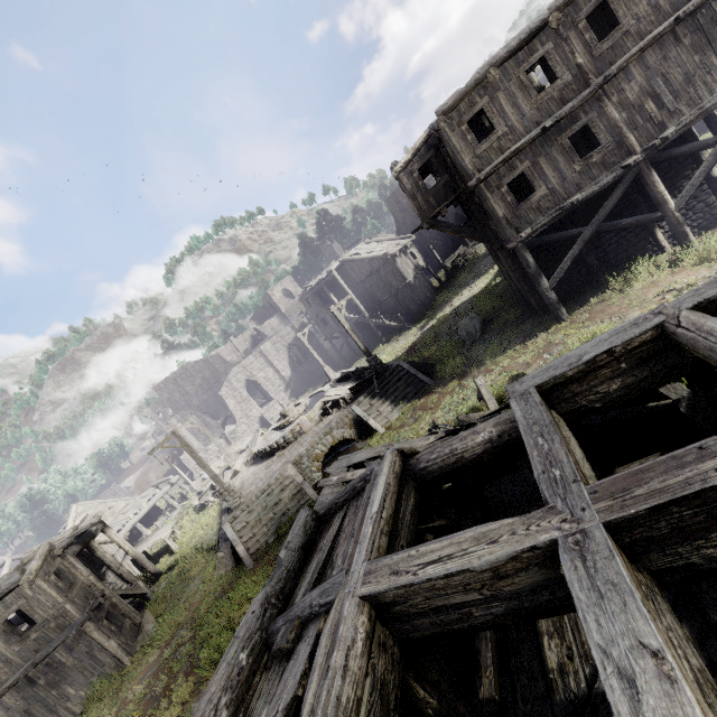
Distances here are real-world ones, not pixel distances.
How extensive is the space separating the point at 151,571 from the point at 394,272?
29.5 m

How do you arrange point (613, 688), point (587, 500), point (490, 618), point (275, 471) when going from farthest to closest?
1. point (275, 471)
2. point (490, 618)
3. point (587, 500)
4. point (613, 688)

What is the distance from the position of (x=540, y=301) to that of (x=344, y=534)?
15.1 m

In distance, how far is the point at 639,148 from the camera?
12469mm

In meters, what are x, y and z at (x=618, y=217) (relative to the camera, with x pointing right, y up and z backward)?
(10.96, 5.91, -15.08)

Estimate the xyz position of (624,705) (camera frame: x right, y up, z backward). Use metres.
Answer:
(1.41, -1.84, -1.91)

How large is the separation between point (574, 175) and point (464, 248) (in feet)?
91.6

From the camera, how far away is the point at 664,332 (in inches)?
171

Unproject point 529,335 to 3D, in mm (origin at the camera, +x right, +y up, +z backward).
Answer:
(7528, 1012, -15797)

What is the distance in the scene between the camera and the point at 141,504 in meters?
31.8

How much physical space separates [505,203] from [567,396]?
1142 centimetres

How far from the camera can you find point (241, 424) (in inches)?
1638

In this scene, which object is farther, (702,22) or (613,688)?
(702,22)

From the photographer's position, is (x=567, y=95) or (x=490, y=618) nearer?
(x=490, y=618)

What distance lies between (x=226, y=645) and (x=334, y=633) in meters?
9.73

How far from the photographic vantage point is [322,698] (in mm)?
3041

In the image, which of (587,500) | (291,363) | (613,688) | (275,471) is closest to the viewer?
(613,688)

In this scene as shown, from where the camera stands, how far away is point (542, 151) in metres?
13.2

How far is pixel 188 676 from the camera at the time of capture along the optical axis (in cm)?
1127

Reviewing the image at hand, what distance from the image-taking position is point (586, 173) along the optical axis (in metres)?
13.1

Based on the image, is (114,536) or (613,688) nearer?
(613,688)

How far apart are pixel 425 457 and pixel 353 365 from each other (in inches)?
1291

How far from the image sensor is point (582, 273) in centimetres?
1600
